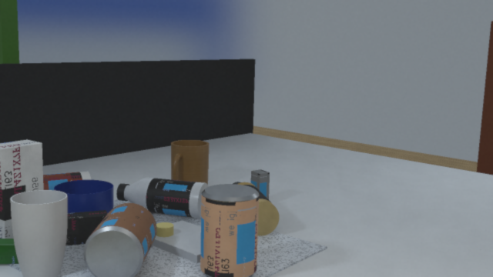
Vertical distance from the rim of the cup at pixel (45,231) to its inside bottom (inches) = 3.9
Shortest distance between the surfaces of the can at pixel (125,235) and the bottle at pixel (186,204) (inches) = 5.9
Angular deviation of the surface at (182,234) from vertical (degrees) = 90
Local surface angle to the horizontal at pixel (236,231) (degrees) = 90
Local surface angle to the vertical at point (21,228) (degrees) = 3
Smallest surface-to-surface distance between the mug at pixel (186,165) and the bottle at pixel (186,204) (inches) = 2.2
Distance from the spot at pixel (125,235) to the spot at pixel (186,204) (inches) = 10.3
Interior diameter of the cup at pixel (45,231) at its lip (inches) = 2.5
